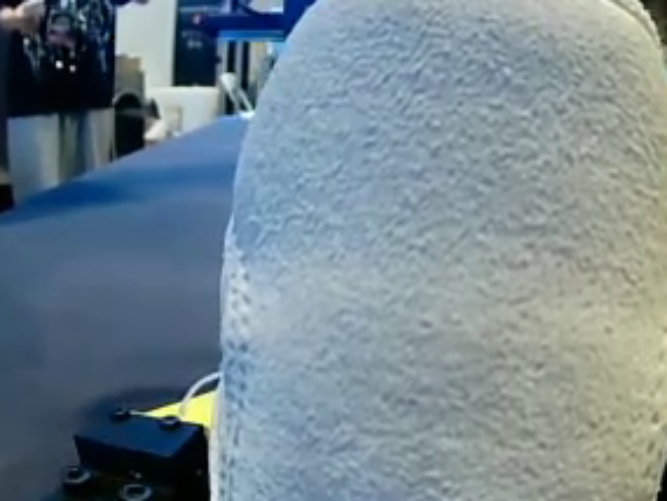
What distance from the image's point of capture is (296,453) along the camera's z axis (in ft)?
0.176

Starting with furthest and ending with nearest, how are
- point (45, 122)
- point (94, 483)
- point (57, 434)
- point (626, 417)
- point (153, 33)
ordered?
point (153, 33)
point (45, 122)
point (57, 434)
point (94, 483)
point (626, 417)

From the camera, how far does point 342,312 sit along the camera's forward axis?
0.053 metres

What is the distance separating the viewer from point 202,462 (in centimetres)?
8.3

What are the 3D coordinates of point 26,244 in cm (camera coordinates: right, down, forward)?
(-22.7, 0.1, 31.2)

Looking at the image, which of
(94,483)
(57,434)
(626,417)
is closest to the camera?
(626,417)

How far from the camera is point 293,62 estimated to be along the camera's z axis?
0.199 feet

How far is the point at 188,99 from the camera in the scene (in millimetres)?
4104

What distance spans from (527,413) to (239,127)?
844mm

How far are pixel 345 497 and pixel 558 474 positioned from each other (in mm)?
24

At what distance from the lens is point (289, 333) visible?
0.056 metres

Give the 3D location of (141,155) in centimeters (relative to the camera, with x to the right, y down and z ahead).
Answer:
(-25.7, -11.8, 61.0)

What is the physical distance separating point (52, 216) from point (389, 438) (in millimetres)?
407

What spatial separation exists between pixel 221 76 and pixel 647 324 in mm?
4465

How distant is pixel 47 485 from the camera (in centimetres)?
12.7

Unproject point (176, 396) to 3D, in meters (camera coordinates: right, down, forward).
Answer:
(-0.062, 0.056, 0.178)

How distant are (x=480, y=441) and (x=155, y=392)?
161 mm

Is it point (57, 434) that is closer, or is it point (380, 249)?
point (380, 249)

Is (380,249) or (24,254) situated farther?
(24,254)

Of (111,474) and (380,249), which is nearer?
(380,249)

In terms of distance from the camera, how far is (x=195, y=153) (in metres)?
0.626

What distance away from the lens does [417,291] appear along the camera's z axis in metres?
0.051

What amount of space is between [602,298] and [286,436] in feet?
0.129
